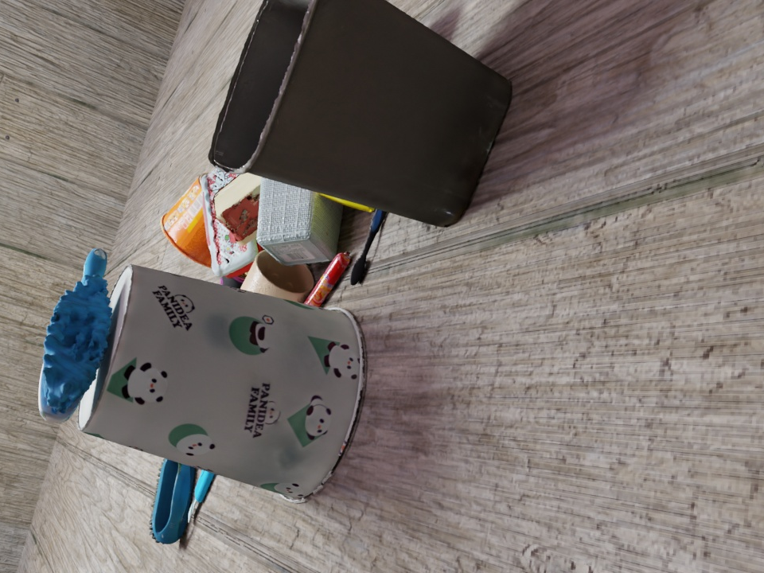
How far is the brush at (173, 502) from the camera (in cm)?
113.1
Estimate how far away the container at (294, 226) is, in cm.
91.6
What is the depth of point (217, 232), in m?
1.106
